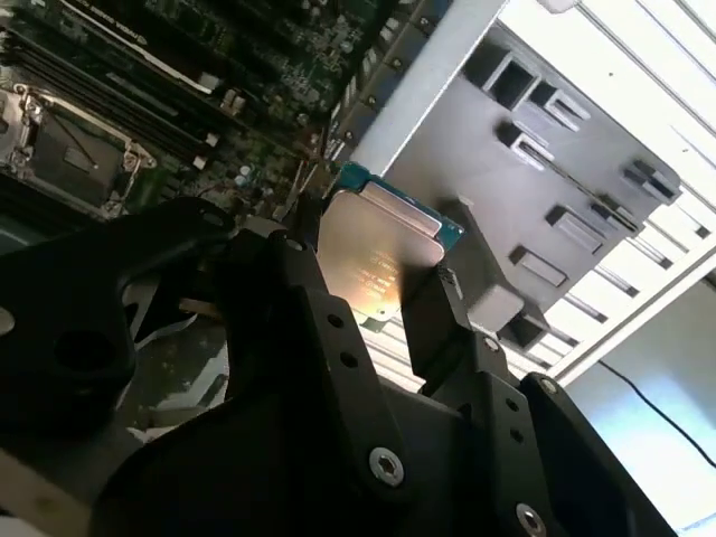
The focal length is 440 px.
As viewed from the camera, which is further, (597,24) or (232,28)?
(597,24)

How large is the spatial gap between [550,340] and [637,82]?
0.854 feet

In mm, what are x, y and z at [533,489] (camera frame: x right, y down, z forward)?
(29, 37, 73)

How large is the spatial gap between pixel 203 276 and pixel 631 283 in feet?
1.498

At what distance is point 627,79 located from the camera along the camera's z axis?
1.115ft

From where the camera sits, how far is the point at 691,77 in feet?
1.114

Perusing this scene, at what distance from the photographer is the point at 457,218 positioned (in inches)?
14.19

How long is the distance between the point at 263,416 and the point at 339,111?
23.0 centimetres

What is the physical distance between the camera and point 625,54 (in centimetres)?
33.1

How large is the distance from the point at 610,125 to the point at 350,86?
0.710ft

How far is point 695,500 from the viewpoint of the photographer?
0.659 m

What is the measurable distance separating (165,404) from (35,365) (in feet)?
0.868

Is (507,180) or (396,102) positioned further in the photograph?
(507,180)

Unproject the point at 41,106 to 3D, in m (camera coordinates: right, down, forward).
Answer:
(-0.227, -0.116, 0.315)

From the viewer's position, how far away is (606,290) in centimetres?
44.1

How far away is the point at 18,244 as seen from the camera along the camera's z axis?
1.190 ft

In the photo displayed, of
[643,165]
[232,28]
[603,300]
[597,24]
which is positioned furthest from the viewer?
[603,300]

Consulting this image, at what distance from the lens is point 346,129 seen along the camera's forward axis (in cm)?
22.3

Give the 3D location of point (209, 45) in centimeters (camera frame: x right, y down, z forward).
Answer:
(-10.0, -15.1, 29.8)

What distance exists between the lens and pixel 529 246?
0.404 metres

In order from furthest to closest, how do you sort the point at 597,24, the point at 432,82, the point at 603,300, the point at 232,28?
the point at 603,300
the point at 597,24
the point at 232,28
the point at 432,82

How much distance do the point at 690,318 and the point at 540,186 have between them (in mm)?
259

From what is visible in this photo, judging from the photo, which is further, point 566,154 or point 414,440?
point 566,154
